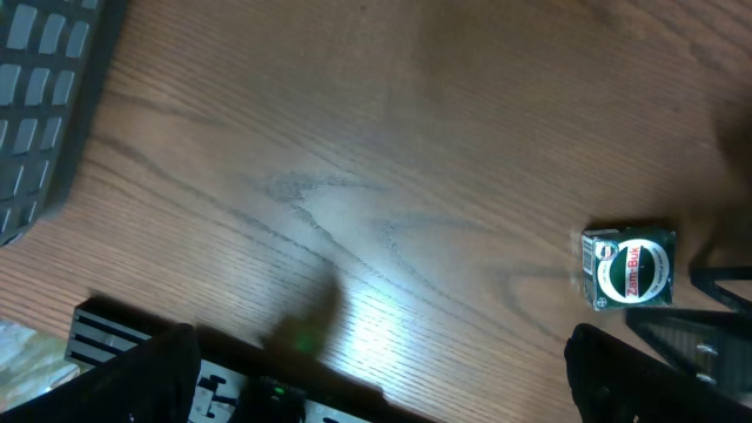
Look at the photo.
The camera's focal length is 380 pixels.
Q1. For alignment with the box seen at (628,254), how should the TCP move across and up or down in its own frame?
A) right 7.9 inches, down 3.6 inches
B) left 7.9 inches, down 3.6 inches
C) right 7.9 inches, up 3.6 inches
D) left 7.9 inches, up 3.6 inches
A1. A

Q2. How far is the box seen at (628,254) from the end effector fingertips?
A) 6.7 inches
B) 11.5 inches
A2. B

